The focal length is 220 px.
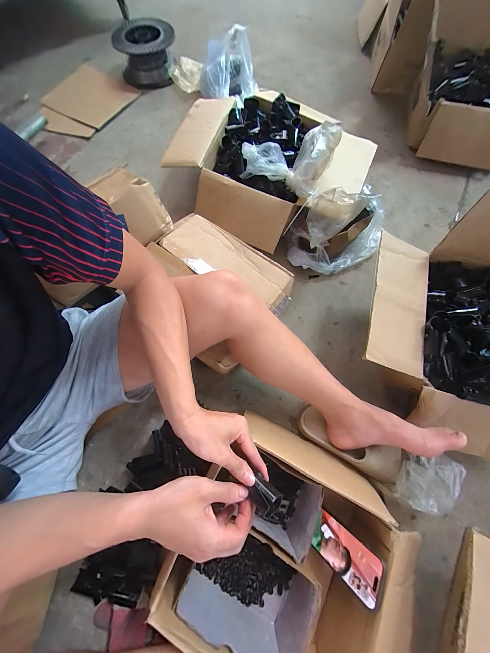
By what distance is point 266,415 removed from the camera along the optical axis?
52.9cm

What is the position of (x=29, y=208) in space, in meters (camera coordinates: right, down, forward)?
(-0.178, -0.098, 0.179)

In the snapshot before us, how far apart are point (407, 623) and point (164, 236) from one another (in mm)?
866

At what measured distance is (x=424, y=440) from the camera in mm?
392

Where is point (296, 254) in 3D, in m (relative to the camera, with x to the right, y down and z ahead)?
(0.152, -0.212, 0.634)

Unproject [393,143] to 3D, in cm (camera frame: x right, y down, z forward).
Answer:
(52.7, -64.7, 76.6)

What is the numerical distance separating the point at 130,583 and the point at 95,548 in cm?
32.9

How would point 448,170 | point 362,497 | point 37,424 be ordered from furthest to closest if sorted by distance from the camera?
point 448,170 → point 362,497 → point 37,424

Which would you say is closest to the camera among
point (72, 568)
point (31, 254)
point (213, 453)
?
point (31, 254)

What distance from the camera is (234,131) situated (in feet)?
2.042

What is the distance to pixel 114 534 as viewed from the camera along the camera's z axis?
0.787ft

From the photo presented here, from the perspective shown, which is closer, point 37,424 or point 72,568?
point 37,424

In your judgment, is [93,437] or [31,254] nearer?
[31,254]

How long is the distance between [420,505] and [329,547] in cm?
19.0

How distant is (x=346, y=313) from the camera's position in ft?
2.016

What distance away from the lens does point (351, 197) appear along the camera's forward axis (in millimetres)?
449

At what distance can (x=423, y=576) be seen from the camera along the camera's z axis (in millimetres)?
455

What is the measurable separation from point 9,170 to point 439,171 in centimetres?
113.1

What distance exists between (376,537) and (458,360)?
14.47 inches

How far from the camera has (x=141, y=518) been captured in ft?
0.808

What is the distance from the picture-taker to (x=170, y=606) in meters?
0.352

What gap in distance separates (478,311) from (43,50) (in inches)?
76.50

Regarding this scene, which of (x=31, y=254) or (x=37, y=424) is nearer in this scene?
(x=31, y=254)
